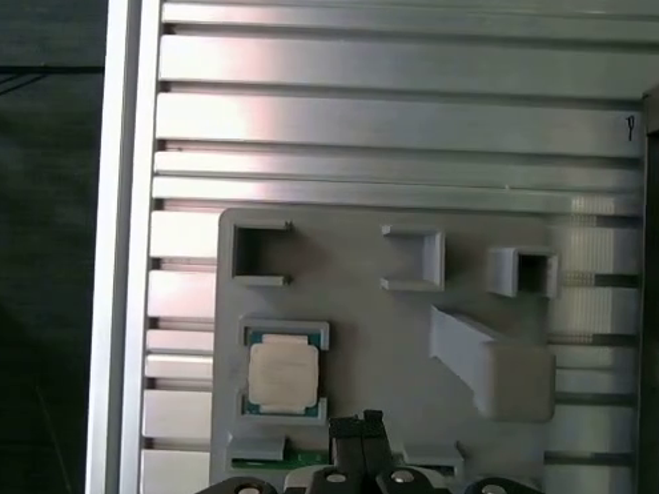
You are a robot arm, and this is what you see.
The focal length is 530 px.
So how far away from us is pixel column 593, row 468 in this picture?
It's about 35.6 centimeters away.

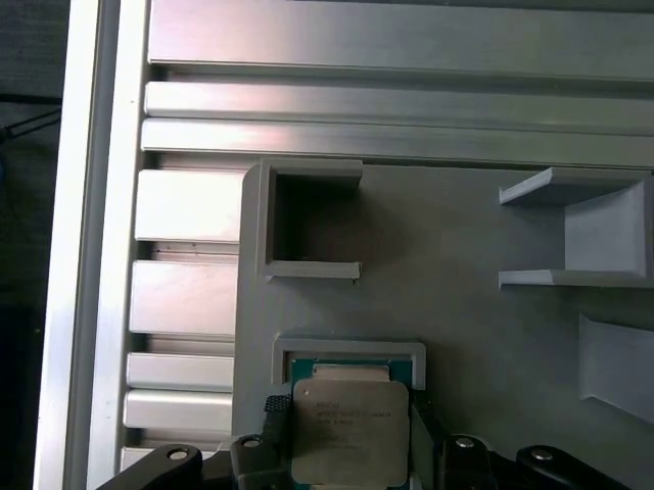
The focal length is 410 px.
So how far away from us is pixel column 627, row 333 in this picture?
It's about 14.2 centimeters away.

